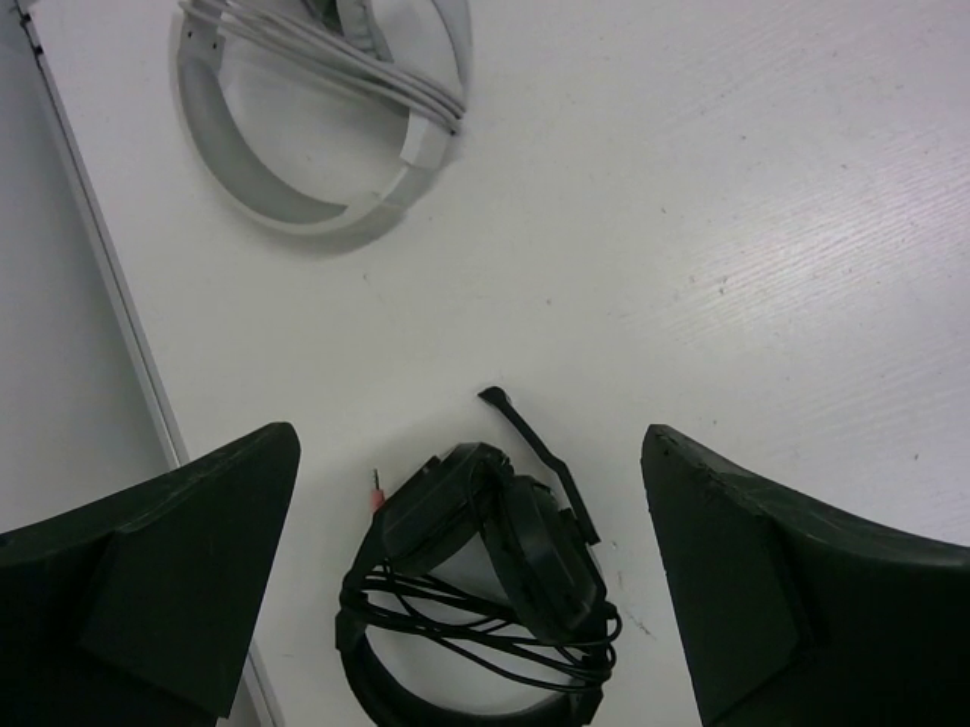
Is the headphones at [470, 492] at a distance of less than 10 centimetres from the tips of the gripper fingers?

No.

